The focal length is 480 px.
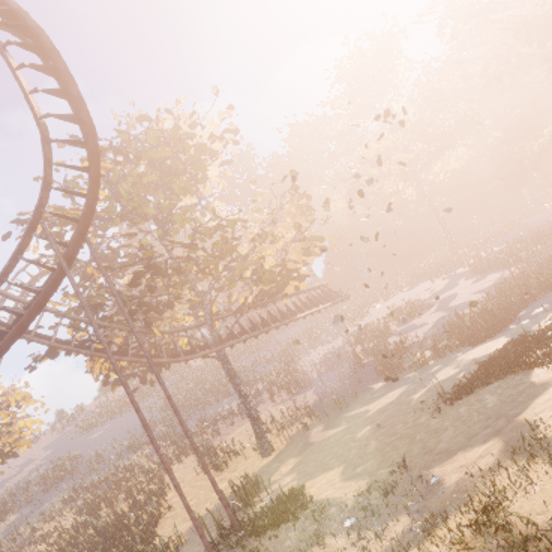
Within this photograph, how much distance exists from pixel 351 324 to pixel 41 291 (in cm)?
3783

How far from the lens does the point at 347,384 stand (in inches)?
1203

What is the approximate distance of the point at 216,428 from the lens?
35710 mm

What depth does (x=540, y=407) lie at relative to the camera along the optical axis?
11668 mm

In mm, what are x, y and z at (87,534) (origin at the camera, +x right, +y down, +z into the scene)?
(-10417, 14613, 28486)

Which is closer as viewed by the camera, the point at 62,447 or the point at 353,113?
the point at 353,113

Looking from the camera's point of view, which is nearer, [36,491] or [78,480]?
[78,480]

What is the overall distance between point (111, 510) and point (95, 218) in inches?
690

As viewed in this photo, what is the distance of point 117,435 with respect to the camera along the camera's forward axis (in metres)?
52.0

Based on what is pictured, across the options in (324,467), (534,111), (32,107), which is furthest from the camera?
(534,111)

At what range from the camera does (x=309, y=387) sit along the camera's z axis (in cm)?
3461

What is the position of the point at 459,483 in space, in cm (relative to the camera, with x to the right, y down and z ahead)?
(447, 502, 1118)

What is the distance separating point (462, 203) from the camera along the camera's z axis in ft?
245

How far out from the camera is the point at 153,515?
88.1ft

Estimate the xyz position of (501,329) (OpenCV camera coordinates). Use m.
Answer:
(11.52, 2.71, 23.23)

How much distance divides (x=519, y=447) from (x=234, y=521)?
9.80 meters

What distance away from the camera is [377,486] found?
13163 millimetres

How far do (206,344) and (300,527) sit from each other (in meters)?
15.9

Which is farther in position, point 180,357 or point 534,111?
point 534,111

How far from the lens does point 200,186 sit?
95.4ft

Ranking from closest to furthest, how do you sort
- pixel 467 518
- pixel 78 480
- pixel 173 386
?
pixel 467 518, pixel 78 480, pixel 173 386

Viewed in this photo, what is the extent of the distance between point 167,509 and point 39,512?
16721mm

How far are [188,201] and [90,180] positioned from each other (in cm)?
1315
